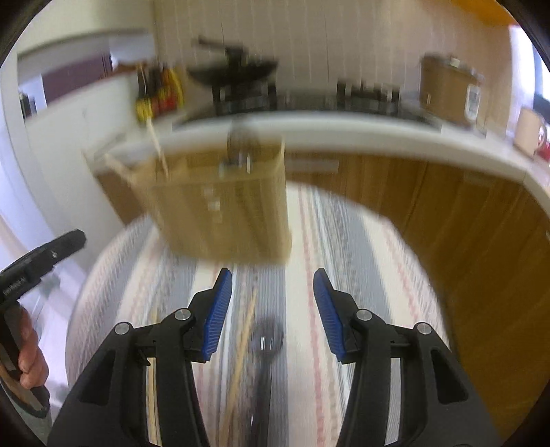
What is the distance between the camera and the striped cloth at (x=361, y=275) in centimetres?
Judging by eye, the striped cloth at (x=361, y=275) is 25.2 centimetres from the camera.

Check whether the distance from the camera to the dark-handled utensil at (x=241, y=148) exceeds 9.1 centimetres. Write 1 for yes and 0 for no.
1

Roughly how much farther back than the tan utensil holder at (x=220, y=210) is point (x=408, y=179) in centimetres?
Behind the tan utensil holder at (x=220, y=210), at a greater camera distance, sits point (x=408, y=179), by 21.5 centimetres.

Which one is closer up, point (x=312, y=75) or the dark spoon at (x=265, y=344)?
Of point (x=312, y=75) and the dark spoon at (x=265, y=344), nearest the camera position is the dark spoon at (x=265, y=344).

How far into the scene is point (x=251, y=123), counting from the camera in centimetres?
The camera's distance to point (x=251, y=123) comes out to 41.7 centimetres.

